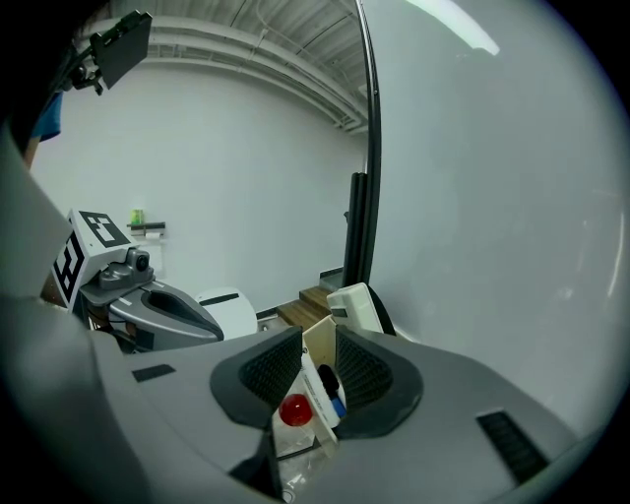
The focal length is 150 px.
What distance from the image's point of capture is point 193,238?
0.97 meters

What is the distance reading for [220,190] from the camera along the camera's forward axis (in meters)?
1.04

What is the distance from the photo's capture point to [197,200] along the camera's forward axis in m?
0.94

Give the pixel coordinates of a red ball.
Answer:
(294, 411)

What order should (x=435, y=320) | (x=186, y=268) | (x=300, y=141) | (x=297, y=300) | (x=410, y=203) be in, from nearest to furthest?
(x=435, y=320), (x=410, y=203), (x=186, y=268), (x=300, y=141), (x=297, y=300)

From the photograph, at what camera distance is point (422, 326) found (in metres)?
0.11

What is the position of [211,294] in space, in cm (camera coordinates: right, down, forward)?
(-81.1, 33.4, 98.4)

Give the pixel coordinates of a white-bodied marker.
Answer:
(318, 399)

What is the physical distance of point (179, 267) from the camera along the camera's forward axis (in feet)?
3.03

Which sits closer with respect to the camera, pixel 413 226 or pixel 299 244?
pixel 413 226

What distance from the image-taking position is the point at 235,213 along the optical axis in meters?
1.17

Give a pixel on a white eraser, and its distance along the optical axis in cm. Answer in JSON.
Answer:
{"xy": [355, 304], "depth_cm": 11.6}

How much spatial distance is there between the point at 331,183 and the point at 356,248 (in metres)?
1.90

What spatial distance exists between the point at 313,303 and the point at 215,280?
41.60 inches

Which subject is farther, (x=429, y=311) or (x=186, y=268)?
(x=186, y=268)

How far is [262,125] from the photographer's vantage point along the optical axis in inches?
44.04

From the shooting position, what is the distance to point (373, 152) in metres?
0.15

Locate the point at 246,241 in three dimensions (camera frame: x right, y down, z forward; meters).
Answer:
(-0.635, -0.092, 1.281)

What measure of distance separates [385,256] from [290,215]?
149.3cm

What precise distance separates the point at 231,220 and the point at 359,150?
7.437 ft
